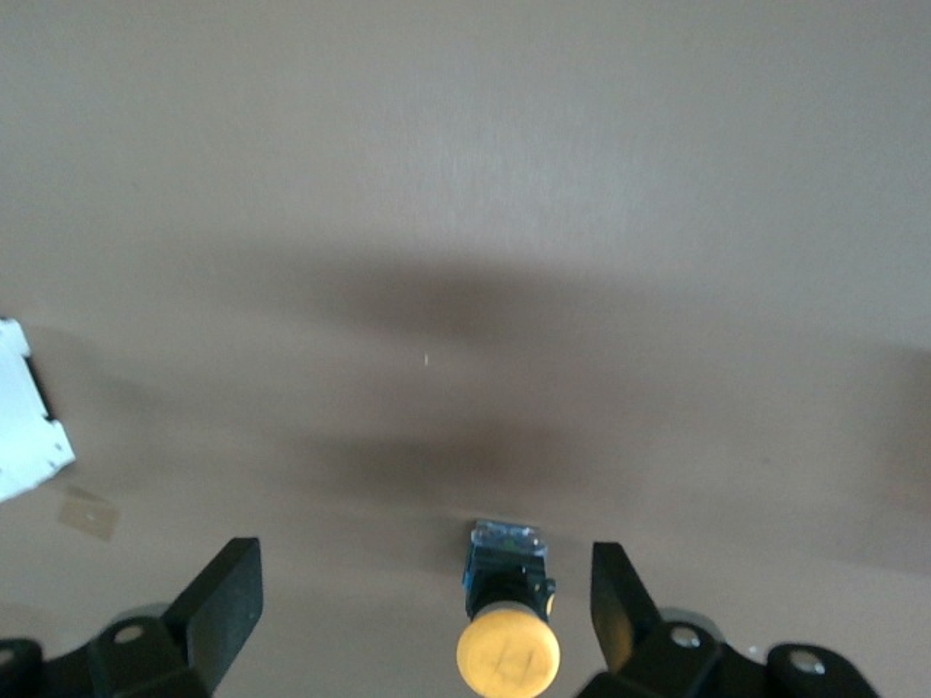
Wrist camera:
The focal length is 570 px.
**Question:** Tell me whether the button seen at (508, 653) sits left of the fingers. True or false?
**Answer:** false

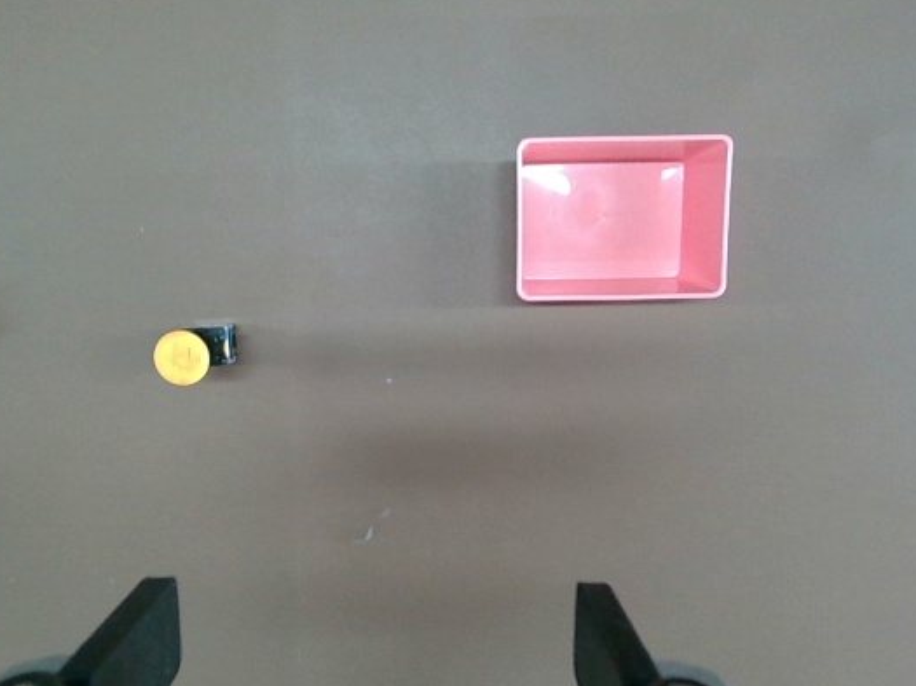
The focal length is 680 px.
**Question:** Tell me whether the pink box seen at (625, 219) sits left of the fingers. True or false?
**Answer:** false

